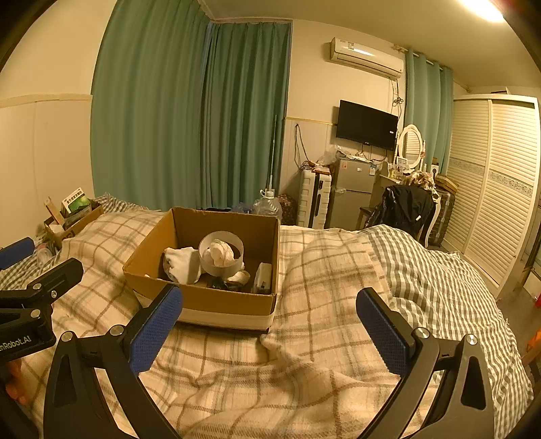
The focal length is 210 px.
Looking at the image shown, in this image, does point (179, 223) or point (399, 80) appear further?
point (399, 80)

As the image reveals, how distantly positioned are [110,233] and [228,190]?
2070mm

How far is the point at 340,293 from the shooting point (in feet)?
1.021

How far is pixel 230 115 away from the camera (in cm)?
205.5

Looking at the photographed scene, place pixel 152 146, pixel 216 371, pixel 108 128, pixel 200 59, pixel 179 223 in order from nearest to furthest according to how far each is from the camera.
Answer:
pixel 216 371 → pixel 179 223 → pixel 108 128 → pixel 152 146 → pixel 200 59

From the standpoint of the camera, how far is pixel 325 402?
12.6 centimetres

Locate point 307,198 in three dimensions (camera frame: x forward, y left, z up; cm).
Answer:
(190.2, -34.8, 26.3)

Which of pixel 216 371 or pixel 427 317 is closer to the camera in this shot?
pixel 216 371

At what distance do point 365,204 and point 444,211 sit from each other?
1109mm

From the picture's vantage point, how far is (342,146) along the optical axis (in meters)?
2.060

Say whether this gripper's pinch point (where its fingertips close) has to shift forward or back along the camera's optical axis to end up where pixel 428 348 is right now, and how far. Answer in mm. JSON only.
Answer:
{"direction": "back", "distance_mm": 80}

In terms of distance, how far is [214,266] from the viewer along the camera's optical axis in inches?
12.82

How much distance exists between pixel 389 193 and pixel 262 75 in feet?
5.964

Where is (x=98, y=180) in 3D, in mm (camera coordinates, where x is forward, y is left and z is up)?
(767, 863, 235)

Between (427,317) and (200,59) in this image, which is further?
(200,59)

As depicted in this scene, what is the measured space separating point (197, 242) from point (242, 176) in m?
1.989

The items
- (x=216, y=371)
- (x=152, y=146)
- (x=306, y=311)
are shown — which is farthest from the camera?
(x=152, y=146)

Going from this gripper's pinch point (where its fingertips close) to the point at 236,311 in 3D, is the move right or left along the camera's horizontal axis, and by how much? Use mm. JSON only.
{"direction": "left", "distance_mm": 44}

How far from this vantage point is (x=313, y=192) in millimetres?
1873

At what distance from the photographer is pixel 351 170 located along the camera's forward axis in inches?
71.36

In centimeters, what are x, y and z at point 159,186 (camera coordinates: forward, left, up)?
(142.8, 85.2, 30.7)

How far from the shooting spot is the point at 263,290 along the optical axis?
29.0 centimetres

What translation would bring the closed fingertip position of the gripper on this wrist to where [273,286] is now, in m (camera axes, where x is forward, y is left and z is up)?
(0.146, -0.003, -0.044)

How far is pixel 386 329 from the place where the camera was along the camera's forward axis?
2.68 inches

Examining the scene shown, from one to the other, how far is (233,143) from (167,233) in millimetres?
2038

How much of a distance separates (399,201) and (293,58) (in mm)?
1879

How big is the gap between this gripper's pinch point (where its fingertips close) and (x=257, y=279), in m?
0.177
